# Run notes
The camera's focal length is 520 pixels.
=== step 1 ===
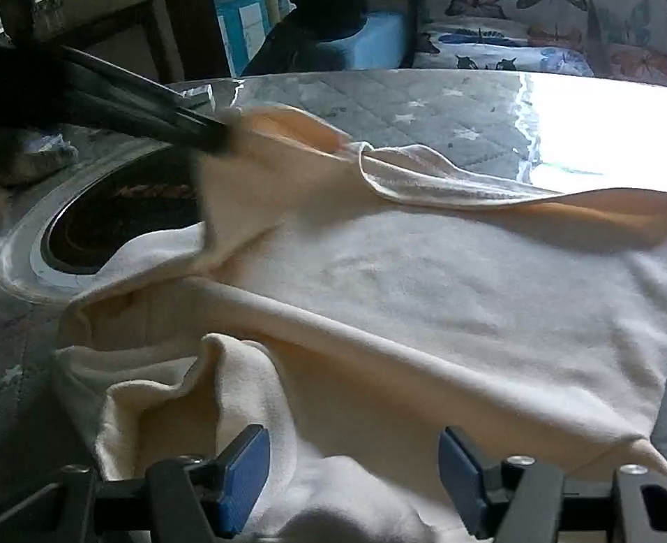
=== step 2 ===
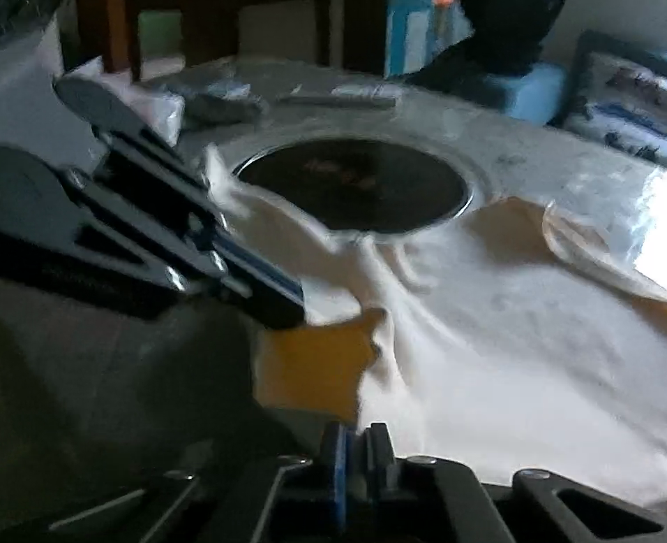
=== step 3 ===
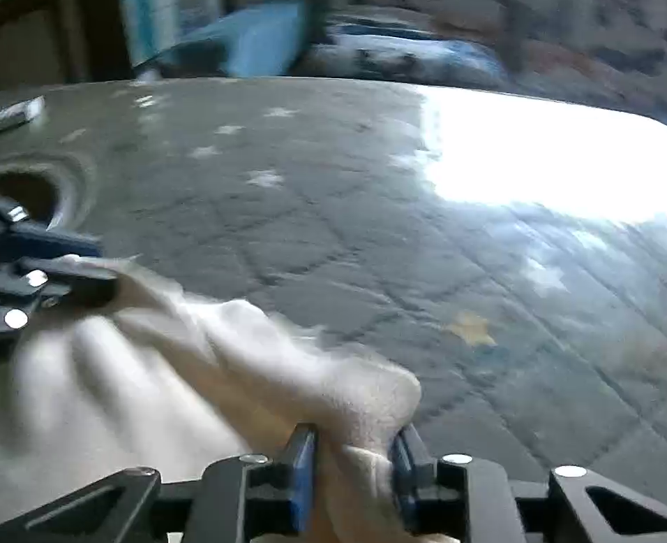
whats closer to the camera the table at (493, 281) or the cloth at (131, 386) cloth
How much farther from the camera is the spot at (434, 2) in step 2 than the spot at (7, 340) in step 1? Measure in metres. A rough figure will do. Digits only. 3.01
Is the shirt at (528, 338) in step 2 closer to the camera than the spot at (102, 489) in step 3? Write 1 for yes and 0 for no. 0
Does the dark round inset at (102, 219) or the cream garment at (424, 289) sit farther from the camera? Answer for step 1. dark round inset
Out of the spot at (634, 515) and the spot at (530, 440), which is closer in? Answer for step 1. spot at (634, 515)
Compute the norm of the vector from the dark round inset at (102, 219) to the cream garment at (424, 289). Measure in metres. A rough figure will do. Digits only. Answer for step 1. 0.31
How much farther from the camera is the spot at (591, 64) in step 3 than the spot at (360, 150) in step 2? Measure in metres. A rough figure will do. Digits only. 0.83
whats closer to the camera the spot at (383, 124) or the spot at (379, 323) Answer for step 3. spot at (379, 323)
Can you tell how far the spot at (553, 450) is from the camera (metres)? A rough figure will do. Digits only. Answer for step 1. 0.17
